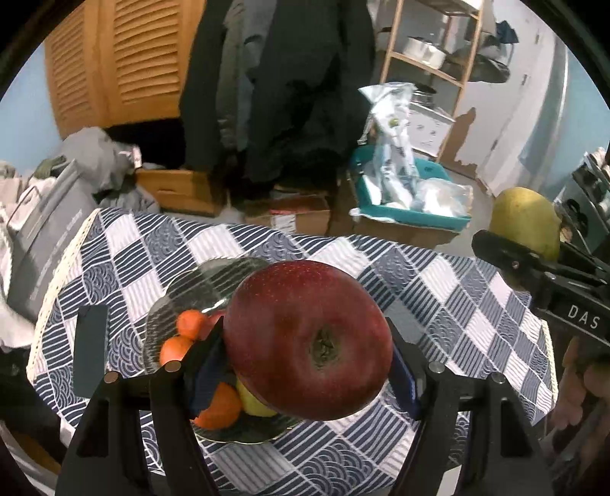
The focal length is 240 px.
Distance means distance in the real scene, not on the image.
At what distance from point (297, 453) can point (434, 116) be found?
0.907 metres

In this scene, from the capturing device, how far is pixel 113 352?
0.243 metres

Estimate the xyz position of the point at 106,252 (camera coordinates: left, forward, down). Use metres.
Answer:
(0.371, 0.325, -0.010)

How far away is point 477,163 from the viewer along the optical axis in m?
1.440

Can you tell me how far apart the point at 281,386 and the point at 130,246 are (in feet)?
1.371

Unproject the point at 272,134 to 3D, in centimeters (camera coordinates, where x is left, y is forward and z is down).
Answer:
(7.1, 47.0, -27.4)

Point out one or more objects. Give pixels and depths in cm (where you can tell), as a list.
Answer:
- big red apple [309, 339]: 7.0 cm
- glass fruit bowl [183, 298]
- blue-and-white patterned cloth [438, 289]: 38.7 cm
- teal bin [412, 217]: 54.0 cm

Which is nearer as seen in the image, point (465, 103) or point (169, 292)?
point (169, 292)

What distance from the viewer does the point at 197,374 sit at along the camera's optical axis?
2.60 inches

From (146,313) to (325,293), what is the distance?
338 millimetres

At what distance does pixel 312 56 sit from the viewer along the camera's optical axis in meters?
0.352

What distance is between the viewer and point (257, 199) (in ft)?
2.603

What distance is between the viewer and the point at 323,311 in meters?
0.073

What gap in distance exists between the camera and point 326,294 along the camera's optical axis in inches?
3.02

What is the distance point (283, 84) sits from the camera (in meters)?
0.373

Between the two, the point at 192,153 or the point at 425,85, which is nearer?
the point at 192,153

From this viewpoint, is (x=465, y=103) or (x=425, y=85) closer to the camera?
(x=425, y=85)

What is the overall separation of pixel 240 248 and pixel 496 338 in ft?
1.776
